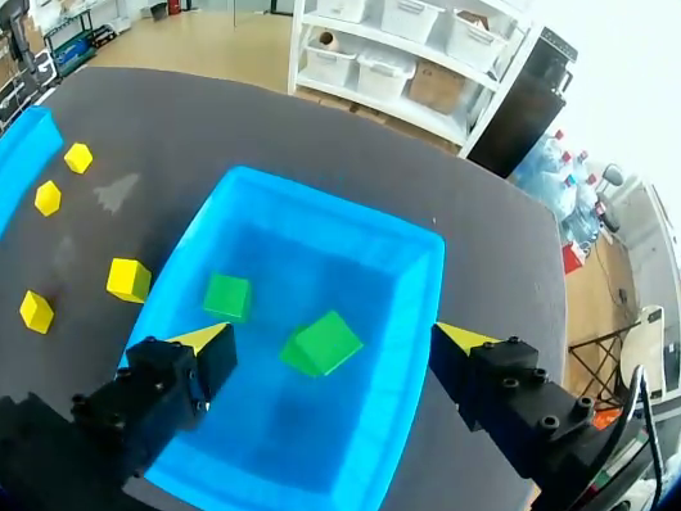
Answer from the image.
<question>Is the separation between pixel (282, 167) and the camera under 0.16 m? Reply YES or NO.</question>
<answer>NO</answer>
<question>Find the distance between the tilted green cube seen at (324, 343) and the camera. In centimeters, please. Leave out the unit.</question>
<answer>14.8</answer>
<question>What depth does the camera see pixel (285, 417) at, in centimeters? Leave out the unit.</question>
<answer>17.8</answer>
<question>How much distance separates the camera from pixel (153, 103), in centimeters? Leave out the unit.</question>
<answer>30.7</answer>
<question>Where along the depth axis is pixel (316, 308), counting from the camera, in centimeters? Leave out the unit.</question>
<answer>21.9</answer>
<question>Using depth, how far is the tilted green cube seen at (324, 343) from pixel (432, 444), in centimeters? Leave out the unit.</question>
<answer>15.2</answer>
